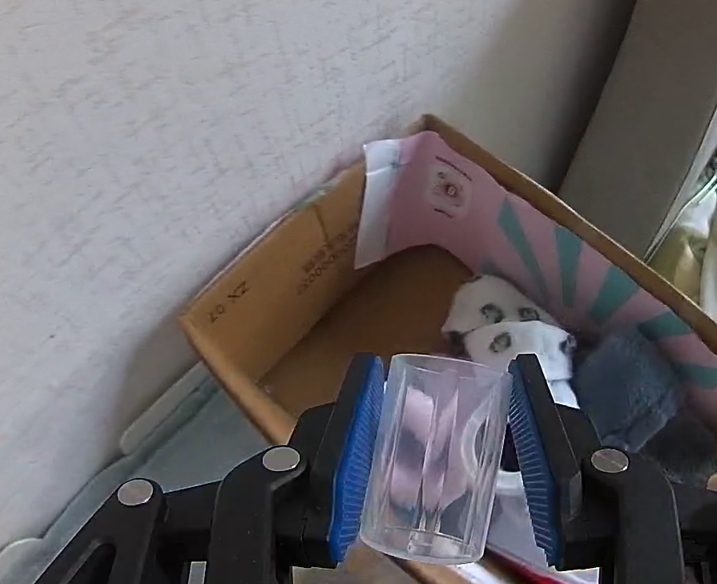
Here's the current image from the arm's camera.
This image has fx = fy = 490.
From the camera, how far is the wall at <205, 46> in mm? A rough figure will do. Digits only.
145
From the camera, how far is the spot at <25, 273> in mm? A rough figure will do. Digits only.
143
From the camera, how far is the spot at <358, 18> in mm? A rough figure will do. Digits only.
183
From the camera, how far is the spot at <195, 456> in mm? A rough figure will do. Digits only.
279
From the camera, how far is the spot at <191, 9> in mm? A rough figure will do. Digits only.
131
